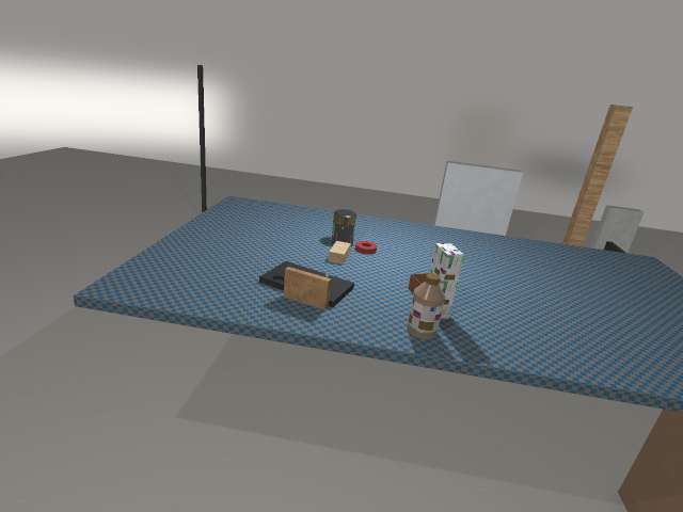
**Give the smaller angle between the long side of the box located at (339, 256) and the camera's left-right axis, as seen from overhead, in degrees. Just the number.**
77

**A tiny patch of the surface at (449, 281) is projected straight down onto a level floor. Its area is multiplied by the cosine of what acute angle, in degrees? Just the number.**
90

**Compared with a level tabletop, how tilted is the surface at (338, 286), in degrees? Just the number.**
1

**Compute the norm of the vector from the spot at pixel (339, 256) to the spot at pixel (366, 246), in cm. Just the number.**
14.0

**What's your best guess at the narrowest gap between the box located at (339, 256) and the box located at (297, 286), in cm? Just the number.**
24.0

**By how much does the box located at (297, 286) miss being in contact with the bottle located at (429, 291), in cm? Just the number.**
19.3

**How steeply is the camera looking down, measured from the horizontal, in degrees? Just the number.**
24

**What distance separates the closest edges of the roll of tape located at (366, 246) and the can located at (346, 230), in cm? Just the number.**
1.4

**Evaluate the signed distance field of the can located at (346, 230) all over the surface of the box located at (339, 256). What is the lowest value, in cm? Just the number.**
3.1

